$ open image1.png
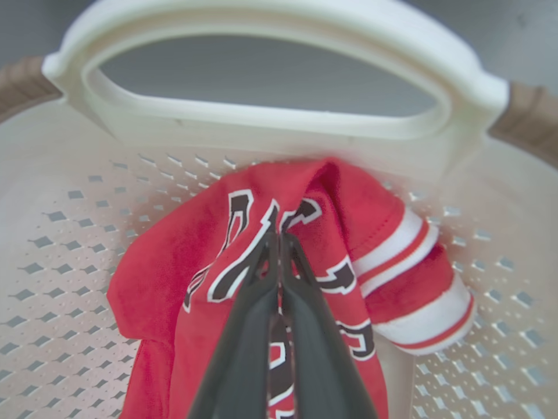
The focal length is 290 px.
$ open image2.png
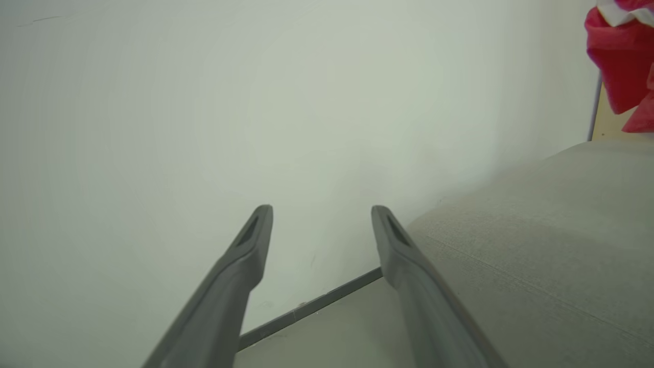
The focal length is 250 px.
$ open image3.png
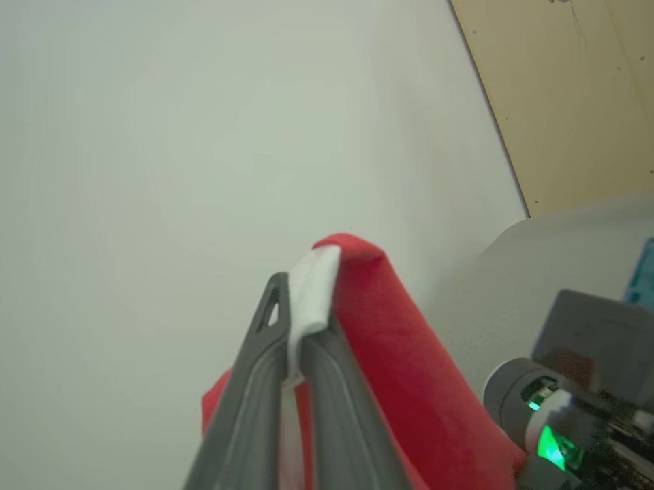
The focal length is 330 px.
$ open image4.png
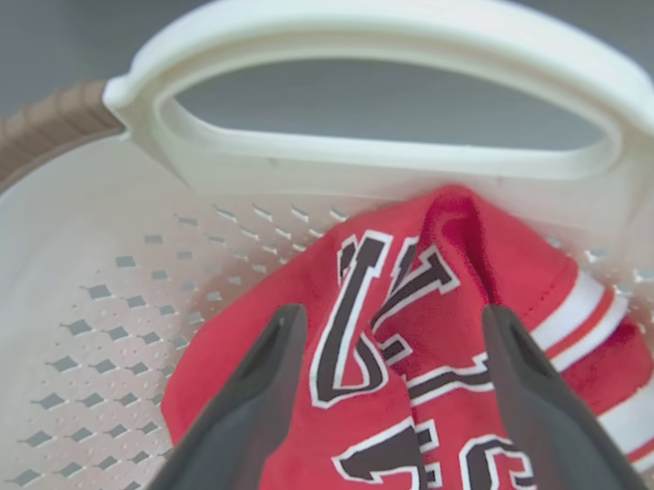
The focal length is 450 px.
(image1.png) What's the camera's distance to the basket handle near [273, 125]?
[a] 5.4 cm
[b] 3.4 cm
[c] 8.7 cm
c
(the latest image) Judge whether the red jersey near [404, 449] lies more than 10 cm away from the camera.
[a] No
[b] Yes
b
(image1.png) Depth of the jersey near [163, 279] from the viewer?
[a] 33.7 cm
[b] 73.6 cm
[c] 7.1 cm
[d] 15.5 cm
d
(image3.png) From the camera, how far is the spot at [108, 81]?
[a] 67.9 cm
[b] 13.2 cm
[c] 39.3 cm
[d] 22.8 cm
a
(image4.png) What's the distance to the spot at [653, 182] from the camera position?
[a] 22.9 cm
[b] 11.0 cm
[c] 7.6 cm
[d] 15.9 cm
c
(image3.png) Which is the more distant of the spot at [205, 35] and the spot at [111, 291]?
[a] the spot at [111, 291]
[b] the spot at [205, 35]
b
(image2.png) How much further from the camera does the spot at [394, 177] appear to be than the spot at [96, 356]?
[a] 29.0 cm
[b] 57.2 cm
a
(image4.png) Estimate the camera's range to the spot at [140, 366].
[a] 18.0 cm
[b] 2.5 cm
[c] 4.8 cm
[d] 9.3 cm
a
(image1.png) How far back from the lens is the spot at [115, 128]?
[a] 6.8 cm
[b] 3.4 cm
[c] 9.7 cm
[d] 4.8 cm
c
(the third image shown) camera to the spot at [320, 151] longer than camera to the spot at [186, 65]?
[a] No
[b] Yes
b
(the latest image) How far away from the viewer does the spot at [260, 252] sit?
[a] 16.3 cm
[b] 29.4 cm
a
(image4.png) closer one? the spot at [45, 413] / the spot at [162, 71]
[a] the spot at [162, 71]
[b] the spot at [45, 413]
a
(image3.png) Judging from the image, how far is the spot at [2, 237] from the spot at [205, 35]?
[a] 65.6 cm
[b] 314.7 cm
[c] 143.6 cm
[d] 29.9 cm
a
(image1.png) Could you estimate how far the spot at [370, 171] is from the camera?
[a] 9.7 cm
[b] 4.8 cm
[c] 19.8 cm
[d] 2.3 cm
a
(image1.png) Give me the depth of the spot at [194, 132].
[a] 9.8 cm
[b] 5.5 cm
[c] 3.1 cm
a
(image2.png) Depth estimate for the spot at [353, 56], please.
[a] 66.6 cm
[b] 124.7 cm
a
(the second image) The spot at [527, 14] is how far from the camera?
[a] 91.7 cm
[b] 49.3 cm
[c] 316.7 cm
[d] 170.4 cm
a
